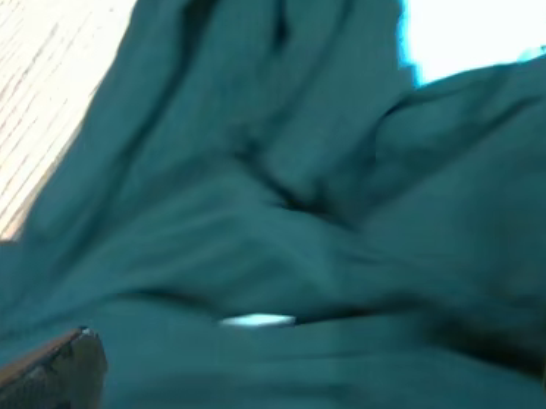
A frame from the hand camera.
Q1. The spot at pixel (134, 118) — depth? Measure in meters. No need to be exact. Tell me briefly.
A1. Seen from the camera, the spot at pixel (134, 118) lies at a depth of 0.32 m.

Q2. Where in the image can you see a dark cloth?
A2. (298, 211)

